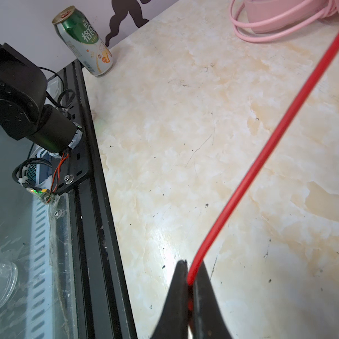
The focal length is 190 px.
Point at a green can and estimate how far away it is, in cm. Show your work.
Location: (85, 41)
Endpoints: (71, 51), (97, 32)
Apparent size = √((97 − 71)² + (51 − 32)²) = 32 px
Physical size ≈ 6.3 cm
Depth = focal length × physical size ÷ apparent size = 190 × 6.3 ÷ 32 = 37.4 cm
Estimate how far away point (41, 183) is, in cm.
33.2
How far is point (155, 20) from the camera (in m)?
0.488
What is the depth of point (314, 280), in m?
0.160
